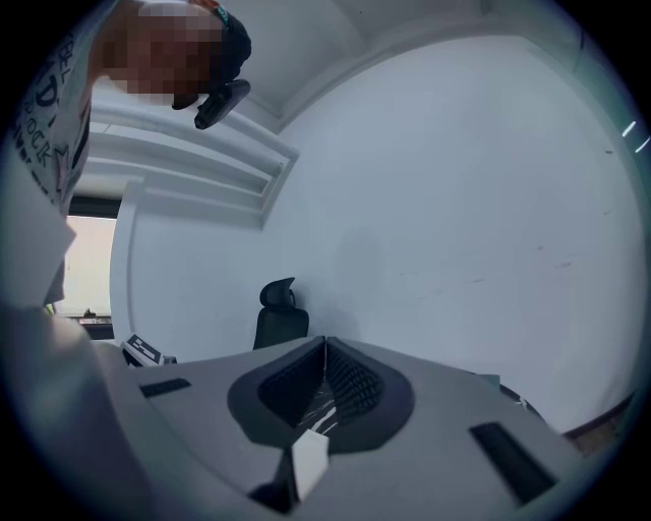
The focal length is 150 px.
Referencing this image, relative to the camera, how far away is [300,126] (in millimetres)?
1034

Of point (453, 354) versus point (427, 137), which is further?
point (427, 137)

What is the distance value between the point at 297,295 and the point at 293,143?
1.197 m

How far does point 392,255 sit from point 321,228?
1.368ft

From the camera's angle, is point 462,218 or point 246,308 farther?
point 246,308

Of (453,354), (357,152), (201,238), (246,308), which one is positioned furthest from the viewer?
(246,308)

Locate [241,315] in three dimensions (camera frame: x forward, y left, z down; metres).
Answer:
(1.004, 0.640, 0.413)

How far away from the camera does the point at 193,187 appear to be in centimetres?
85.9

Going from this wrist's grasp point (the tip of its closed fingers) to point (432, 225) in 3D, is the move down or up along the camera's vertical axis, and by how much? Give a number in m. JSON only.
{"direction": "up", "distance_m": 0.190}

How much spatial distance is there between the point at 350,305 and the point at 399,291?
0.248m

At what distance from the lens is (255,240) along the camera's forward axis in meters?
1.212

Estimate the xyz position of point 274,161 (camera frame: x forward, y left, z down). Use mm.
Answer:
(1074, 438, -800)

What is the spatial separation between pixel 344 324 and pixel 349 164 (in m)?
0.857

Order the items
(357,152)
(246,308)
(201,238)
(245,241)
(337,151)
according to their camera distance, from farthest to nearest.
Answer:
(245,241)
(246,308)
(201,238)
(337,151)
(357,152)

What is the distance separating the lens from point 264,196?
4.140 ft

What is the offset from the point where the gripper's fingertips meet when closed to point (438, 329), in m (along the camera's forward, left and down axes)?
(0.385, -0.440, 0.217)

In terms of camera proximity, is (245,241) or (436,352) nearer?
(436,352)

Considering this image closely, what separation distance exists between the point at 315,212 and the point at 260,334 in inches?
33.59

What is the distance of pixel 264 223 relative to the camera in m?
1.230

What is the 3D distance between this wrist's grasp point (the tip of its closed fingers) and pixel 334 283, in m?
0.691

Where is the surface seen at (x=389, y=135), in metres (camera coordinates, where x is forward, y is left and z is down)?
(0.620, -0.309, -0.632)

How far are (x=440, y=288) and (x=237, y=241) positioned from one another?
1307mm

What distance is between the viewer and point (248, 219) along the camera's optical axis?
1.191m

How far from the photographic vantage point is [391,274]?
0.624 meters

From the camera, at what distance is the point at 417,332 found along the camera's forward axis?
539 mm

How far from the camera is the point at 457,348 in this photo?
1.426 feet

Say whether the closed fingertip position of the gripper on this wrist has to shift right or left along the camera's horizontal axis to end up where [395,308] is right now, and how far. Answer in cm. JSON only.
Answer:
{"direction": "right", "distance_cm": 29.3}
